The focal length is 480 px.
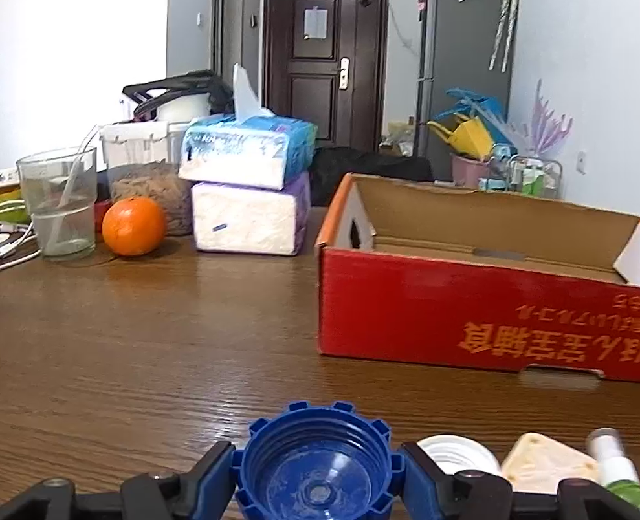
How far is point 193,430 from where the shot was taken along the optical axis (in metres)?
0.225

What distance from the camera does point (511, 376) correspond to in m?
0.278

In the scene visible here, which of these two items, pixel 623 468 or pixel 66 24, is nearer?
pixel 623 468

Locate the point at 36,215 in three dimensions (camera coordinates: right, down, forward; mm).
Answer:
(-273, -52, 413)

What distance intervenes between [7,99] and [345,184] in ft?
10.192

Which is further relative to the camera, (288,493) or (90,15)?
(90,15)

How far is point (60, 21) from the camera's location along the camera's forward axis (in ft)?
7.706

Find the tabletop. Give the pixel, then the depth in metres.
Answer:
(95, 369), 0.269 metres

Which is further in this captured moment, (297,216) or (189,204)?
(189,204)

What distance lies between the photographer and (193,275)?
40.4cm

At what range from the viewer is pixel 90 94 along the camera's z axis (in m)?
2.509

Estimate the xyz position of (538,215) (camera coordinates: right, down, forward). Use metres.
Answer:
(0.221, -0.051, 0.458)

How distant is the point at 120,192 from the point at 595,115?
1744 millimetres

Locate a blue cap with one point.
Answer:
[318, 479]

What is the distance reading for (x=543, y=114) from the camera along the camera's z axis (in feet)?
7.027

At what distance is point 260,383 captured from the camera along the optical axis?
26.6 cm

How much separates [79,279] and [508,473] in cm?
37.5

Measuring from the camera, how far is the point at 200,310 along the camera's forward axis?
347mm

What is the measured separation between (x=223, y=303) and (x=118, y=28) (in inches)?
104.66
